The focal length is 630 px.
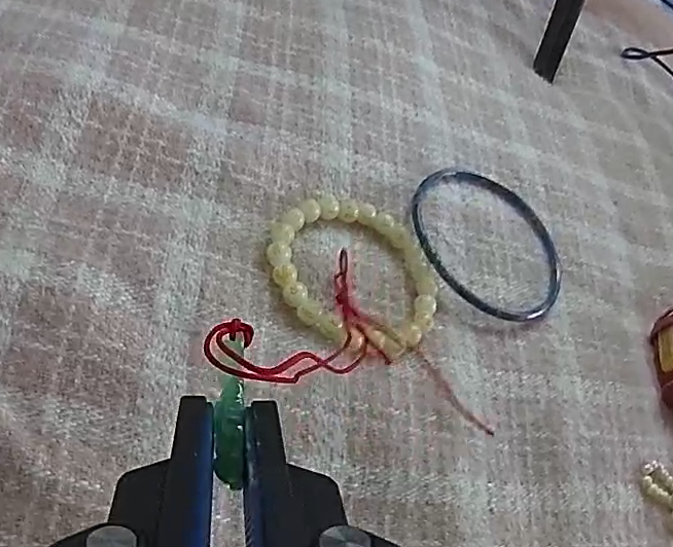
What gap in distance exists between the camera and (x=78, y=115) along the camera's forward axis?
0.648ft

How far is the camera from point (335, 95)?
0.834ft

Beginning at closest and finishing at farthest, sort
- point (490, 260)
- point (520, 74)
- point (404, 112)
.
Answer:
point (490, 260) < point (404, 112) < point (520, 74)

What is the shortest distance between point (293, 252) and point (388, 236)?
38 millimetres

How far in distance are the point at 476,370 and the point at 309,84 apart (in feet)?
0.432

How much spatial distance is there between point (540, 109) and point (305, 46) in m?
0.133

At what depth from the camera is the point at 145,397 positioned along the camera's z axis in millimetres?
158

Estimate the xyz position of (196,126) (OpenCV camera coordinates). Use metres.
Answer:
(-0.049, -0.052, 0.216)

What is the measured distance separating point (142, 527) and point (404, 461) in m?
0.110

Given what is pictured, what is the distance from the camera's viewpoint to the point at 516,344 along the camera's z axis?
0.221 meters

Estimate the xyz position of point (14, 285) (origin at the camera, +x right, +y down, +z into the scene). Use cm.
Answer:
(-8.7, 0.4, 15.8)

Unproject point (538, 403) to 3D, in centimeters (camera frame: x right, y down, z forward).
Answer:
(7.1, 4.5, 21.1)

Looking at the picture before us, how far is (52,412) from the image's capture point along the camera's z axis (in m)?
0.145

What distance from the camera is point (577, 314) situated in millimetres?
241

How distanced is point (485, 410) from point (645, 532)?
8.3cm

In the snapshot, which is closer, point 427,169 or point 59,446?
point 59,446

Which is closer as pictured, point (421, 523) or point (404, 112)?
point (421, 523)

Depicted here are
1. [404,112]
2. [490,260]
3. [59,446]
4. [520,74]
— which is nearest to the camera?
[59,446]

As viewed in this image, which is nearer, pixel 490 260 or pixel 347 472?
pixel 347 472

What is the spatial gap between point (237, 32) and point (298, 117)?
5.4 cm

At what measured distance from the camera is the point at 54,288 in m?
0.162

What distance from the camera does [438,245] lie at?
0.232 meters

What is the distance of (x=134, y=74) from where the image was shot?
0.715ft
